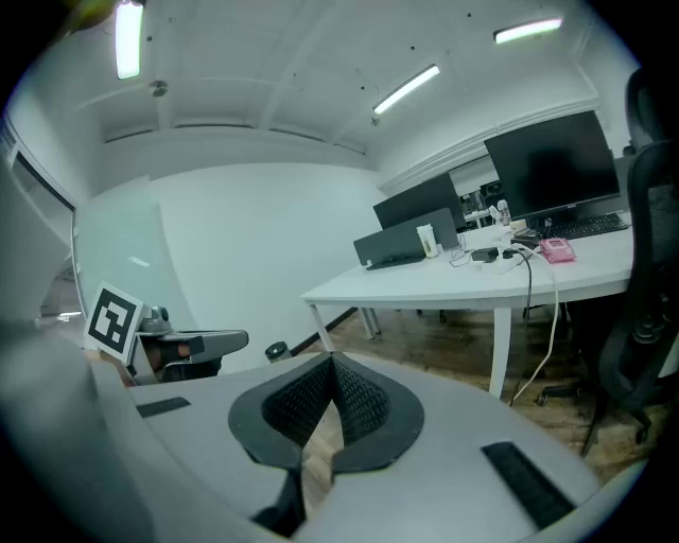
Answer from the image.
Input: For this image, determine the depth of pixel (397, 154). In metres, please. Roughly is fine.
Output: 2.98
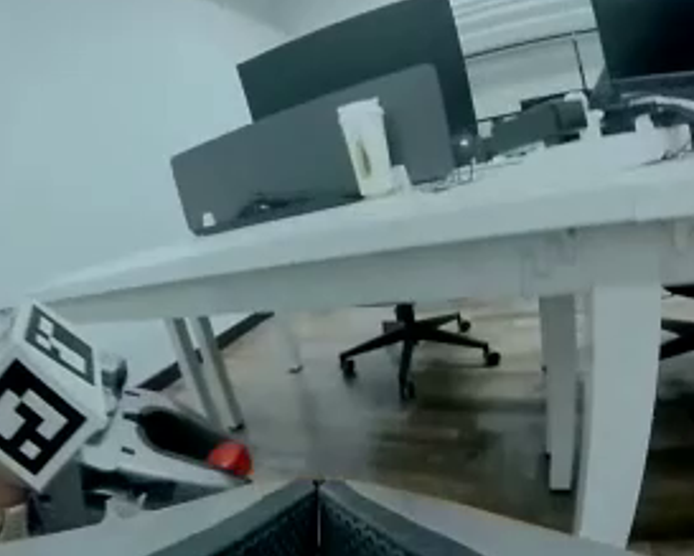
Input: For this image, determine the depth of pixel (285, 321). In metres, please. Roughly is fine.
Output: 1.74
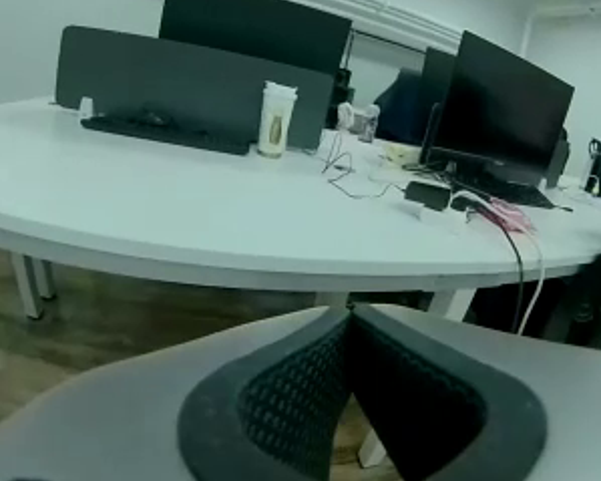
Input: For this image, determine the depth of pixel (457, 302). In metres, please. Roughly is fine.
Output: 0.53
